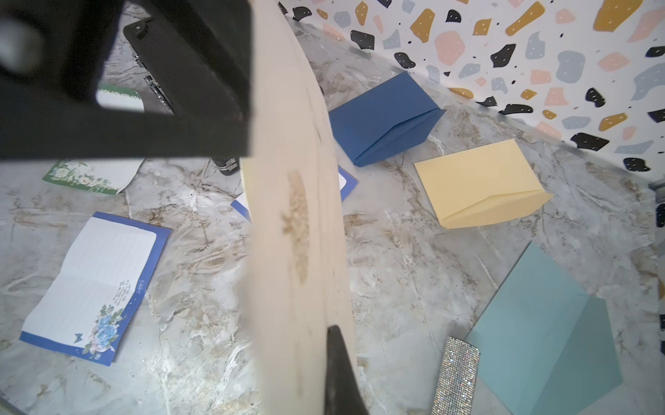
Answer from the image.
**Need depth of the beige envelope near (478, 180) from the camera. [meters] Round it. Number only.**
0.42

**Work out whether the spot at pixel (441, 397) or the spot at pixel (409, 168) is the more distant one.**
spot at pixel (409, 168)

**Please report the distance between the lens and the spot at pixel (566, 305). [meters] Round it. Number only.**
0.36

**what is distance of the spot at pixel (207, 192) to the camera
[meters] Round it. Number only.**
0.37

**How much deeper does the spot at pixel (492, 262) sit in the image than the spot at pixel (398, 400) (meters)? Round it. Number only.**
0.07

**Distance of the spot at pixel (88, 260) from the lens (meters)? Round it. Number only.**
0.33

